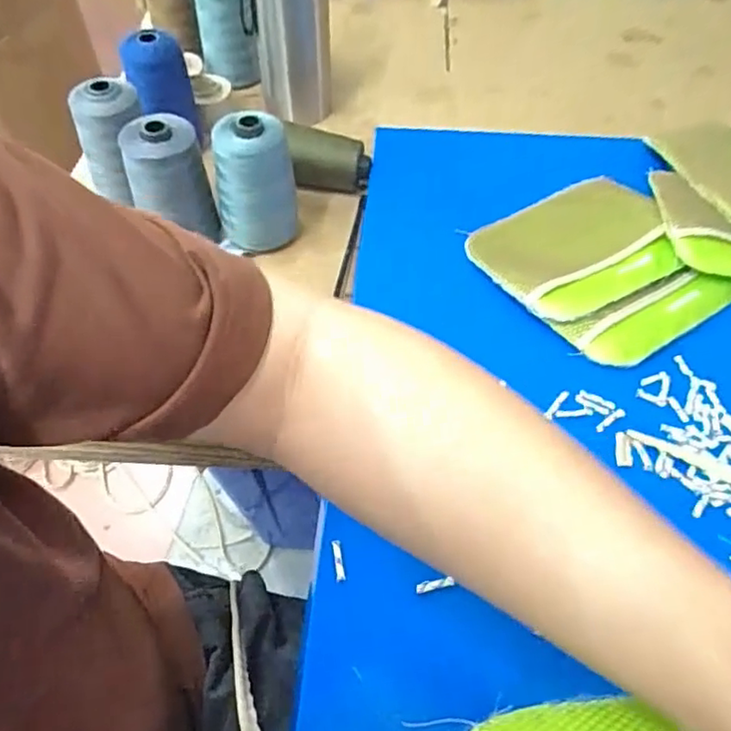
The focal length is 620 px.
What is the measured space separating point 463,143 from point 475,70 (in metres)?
0.206

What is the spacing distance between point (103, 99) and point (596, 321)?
18.49 inches

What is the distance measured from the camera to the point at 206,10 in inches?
28.74

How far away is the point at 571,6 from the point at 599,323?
0.624 m

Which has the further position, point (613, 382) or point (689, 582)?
point (613, 382)

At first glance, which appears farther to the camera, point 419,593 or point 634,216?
point 634,216

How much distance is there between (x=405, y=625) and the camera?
1.231 ft

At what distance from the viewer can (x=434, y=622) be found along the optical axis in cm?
37.4

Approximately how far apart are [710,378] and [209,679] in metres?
0.450

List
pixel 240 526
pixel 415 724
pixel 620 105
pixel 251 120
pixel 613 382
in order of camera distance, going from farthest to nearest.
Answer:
1. pixel 240 526
2. pixel 620 105
3. pixel 251 120
4. pixel 613 382
5. pixel 415 724

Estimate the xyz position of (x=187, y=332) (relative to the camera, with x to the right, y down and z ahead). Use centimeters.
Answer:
(-6.3, -1.1, 21.8)

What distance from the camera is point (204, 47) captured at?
76.9cm

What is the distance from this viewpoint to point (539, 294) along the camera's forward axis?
0.533 metres

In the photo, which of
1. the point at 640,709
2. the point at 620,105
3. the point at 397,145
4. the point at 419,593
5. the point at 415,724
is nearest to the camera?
the point at 640,709

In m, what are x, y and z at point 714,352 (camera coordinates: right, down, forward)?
(0.288, -0.009, 0.513)

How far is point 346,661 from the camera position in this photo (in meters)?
0.365

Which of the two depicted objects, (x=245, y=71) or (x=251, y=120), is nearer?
(x=251, y=120)

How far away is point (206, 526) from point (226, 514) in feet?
0.154

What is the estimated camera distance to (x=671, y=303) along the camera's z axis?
533mm

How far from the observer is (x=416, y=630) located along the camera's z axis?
1.223 ft

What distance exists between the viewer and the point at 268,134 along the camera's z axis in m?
0.553

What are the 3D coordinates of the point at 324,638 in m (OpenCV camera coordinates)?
(-0.026, 0.174, 0.375)

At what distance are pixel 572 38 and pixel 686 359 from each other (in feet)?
1.810
